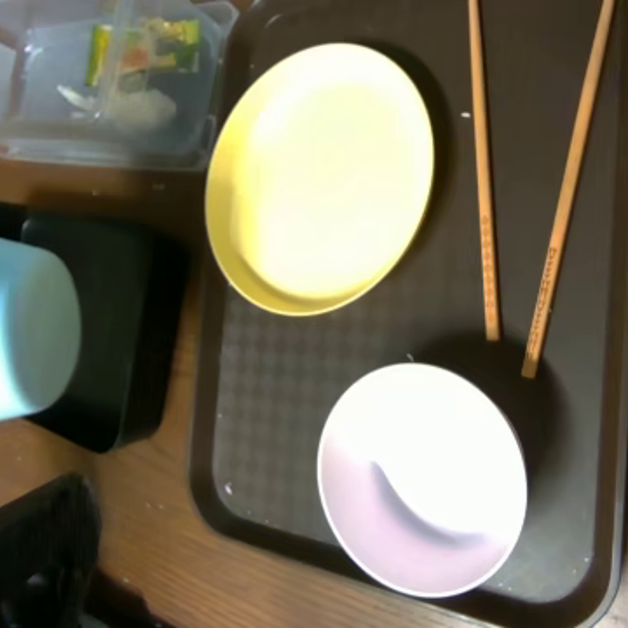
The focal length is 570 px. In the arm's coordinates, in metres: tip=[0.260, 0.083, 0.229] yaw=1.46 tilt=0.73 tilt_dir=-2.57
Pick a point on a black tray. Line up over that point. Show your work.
Black tray: pixel (279, 365)
Where the gripper would land: (588, 423)
Error right in the picture ≈ -0.206 m
Error up in the picture ≈ 0.031 m
Picture right, in the arm's axes = (cos(yaw), sin(yaw)) = (cos(1.46), sin(1.46)) = (0.111, 0.994)
Picture up, in the arm's axes = (-sin(yaw), cos(yaw)) = (-0.994, 0.111)
Move = error right × picture right + error up × picture up = -0.206 × (0.111, 0.994) + 0.031 × (-0.994, 0.111) = (-0.054, -0.201) m
New position = tip + move = (0.260, 0.083) + (-0.054, -0.201) = (0.206, -0.118) m
Distance to move = √((-0.054)² + (-0.201)²) = 0.208 m
Lined up before the move (within 0.02 m)? 0.208 ≥ 0.02, so no
